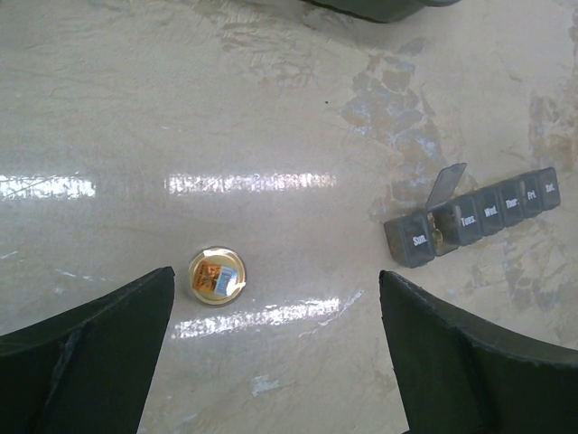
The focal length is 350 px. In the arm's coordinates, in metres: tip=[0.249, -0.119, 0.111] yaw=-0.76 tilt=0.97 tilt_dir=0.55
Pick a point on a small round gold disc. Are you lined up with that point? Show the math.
Small round gold disc: pixel (218, 275)
Going straight down, the gripper lands at: (232, 268)
Error right in the picture ≈ -0.010 m
Error up in the picture ≈ -0.004 m
Picture right, in the arm's axes = (cos(yaw), sin(yaw)) = (cos(-0.76), sin(-0.76)) = (0.725, -0.689)
Picture up, in the arm's axes = (-sin(yaw), cos(yaw)) = (0.689, 0.725)
Move = error right · picture right + error up · picture up = -0.010 · (0.725, -0.689) + (-0.004) · (0.689, 0.725) = (-0.010, 0.004) m
Target = tip + move = (0.249, -0.119) + (-0.010, 0.004) = (0.239, -0.115) m
Distance to move = √((-0.010)² + 0.004²) = 0.011 m
Lined up (within 0.02 m)? 0.011 < 0.02, so yes
